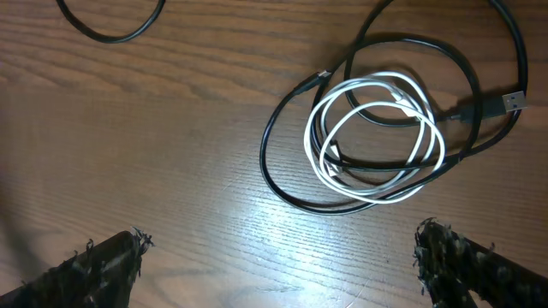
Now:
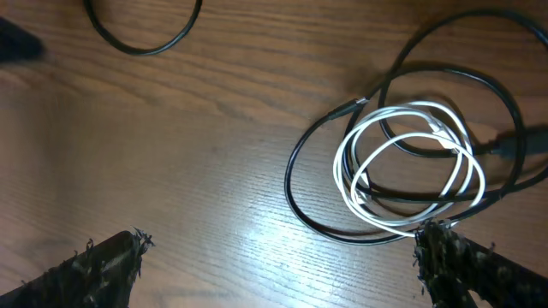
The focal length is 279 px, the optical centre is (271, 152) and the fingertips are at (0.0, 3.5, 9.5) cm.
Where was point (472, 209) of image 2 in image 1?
[433, 173]
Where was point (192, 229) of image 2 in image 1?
[176, 211]
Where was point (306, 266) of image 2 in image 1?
[286, 239]
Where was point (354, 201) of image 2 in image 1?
[324, 173]
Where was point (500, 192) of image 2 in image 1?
[459, 156]
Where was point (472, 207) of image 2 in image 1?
[434, 171]
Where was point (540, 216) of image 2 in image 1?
[498, 176]
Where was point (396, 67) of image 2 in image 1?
[358, 40]
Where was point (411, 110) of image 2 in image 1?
[374, 81]
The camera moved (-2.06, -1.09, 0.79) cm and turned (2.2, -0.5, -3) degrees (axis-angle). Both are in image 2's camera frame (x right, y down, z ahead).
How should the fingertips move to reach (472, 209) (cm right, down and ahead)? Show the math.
In image 1: (433, 173)
Lens distortion: small
Without the rotation = (433, 173) rotated by (-2.2, 0.5, 3) degrees = (435, 193)
Parallax in x = 435 - 472 = -37 px
Pixels from centre = 435 - 271 = 164 px
Depth = (focal length * move right - pixels from centre * move ahead) / parallax = (279 * (-2.06) - 164 * 0.79) / (-37) = (-574.74 - 129.56) / (-37) = -704.3 / (-37) = 19.0 cm
Right of the camera = (x - centre x) * depth / focal length = (472 - 271) * 19.0 / 279 = 13.7 cm
Down from the camera = (y - centre y) * depth / focal length = (209 - 152) * 19.0 / 279 = 3.9 cm
Offset = (right, down, depth) - fingertips = (13.7, 3.9, 19.0) - (0.0, 3.5, 9.5) = (13.7, 0.4, 9.5) cm
Between the fingers? no
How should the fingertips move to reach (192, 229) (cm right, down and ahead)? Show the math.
In image 1: (176, 211)
Lens distortion: small
Without the rotation = (176, 211) rotated by (-2.2, 0.5, 3) degrees = (175, 217)
Parallax in x = 175 - 192 = -17 px
Pixels from centre = 175 - 271 = -96 px
Depth = (focal length * move right - pixels from centre * move ahead) / parallax = (279 * (-2.06) - (-96) * 0.79) / (-17) = (-574.74 - (-75.84)) / (-17) = -498.9 / (-17) = 29.3 cm
Right of the camera = (x - centre x) * depth / focal length = (192 - 271) * 29.3 / 279 = -8.3 cm
Down from the camera = (y - centre y) * depth / focal length = (229 - 152) * 29.3 / 279 = 8.1 cm
Offset = (right, down, depth) - fingertips = (-8.3, 8.1, 29.3) - (0.0, 3.5, 9.5) = (-8.3, 4.6, 19.8) cm
Between the fingers? no
